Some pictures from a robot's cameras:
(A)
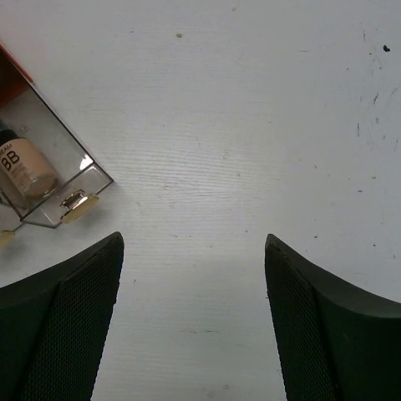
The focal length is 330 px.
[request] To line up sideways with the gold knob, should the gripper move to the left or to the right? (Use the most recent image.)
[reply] Left
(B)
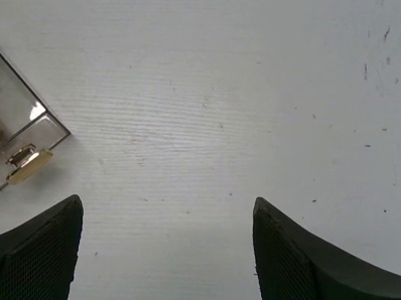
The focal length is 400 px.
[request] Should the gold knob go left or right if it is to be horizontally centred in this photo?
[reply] Right
